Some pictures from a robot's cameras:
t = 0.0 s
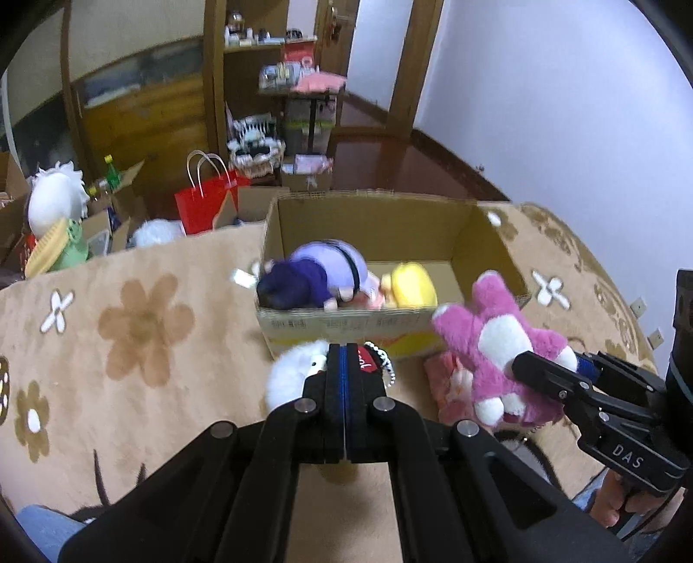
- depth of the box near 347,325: 196 mm.
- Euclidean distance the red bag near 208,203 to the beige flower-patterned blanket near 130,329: 545 mm.
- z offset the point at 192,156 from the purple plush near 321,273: 817 mm.
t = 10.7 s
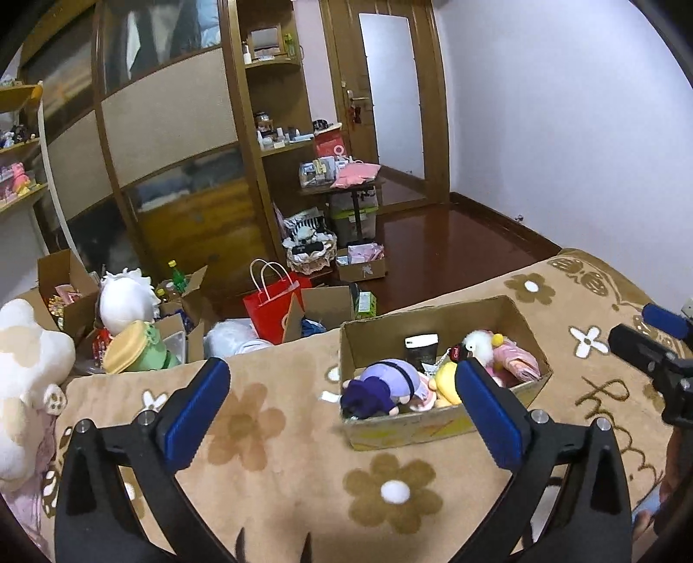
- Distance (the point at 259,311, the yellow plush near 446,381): 699 mm.
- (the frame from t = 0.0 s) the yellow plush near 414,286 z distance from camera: 252 mm.
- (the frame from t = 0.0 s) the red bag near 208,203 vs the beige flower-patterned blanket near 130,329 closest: The beige flower-patterned blanket.
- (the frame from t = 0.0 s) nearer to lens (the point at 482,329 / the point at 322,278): The point at 482,329.
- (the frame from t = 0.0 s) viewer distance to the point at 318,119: 1260 mm.
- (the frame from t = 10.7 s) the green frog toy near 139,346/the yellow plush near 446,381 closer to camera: The yellow plush.
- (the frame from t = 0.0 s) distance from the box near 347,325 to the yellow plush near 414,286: 91 mm.
